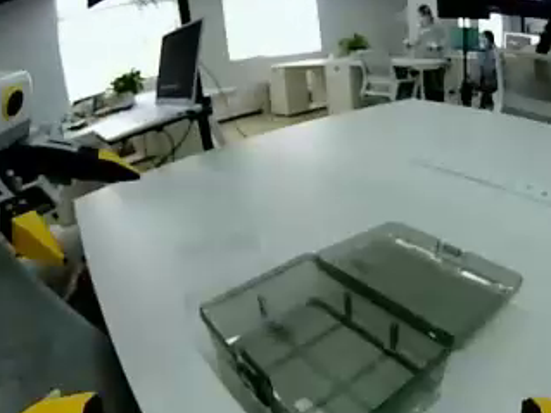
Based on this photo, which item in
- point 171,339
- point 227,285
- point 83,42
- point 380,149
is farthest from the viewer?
point 83,42

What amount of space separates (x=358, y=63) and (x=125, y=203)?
3439 millimetres

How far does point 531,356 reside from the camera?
0.719 ft

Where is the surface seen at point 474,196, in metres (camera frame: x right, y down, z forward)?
(0.293, -0.020, 0.486)

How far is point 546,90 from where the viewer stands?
149.2 centimetres

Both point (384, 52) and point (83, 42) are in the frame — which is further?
point (83, 42)

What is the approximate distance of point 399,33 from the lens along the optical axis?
5.879m

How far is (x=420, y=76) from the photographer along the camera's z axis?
10.940ft

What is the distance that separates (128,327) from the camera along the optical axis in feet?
1.113

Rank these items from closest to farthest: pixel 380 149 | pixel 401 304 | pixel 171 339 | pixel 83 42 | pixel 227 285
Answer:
pixel 401 304 < pixel 171 339 < pixel 227 285 < pixel 380 149 < pixel 83 42

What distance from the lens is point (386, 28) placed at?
5.742 m

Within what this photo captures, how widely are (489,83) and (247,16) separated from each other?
3.403 metres

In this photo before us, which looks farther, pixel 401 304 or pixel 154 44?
pixel 154 44

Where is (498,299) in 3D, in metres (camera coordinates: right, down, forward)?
(0.179, 0.073, 0.248)

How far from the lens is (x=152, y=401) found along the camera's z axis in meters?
0.250

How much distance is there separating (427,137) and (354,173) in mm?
289

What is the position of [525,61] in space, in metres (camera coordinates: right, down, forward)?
(1.337, -0.843, 1.549)

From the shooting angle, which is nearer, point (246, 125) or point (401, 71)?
point (401, 71)

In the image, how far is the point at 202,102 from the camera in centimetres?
107.7

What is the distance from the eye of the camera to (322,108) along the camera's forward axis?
481.5 cm

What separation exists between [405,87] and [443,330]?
3683 mm

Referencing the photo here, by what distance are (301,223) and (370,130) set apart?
1.656 ft

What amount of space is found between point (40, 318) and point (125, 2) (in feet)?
16.392
